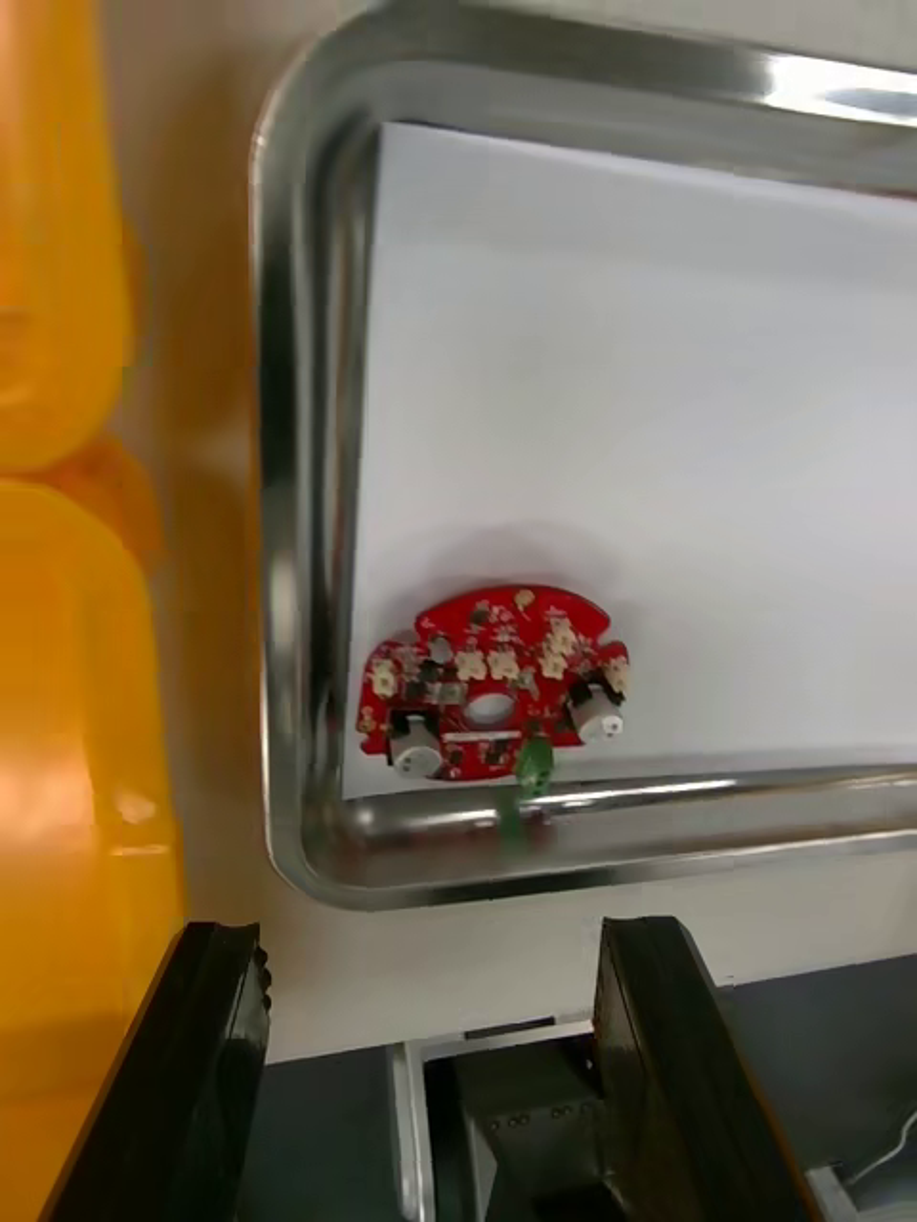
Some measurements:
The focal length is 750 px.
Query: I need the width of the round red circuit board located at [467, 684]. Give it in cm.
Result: 9 cm
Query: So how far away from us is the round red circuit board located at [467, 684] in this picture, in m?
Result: 0.25 m
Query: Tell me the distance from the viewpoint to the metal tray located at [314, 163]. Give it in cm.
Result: 16 cm
